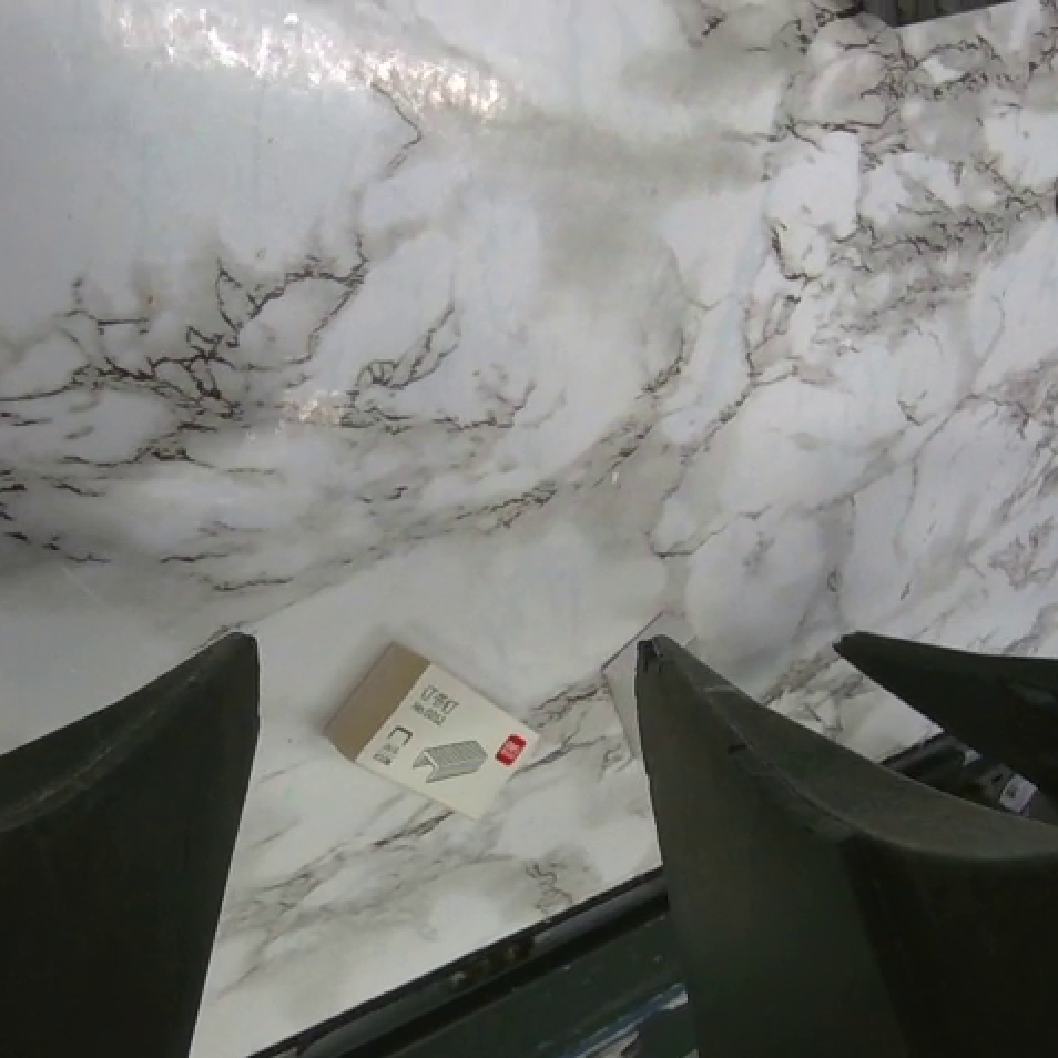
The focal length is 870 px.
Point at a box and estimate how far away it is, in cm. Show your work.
Location: (413, 721)
Opposite edges: (400, 782), (467, 686)
Size in the image = √((467 - 400)² + (782 - 686)²) = 117 px
Real size ≈ 2.9 cm
Distance from the camera = focal length · real size / size in the image = 870 · 2.9 / 117 = 21.6 cm
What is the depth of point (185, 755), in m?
0.111
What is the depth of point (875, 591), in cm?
37.2
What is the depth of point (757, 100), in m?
0.218
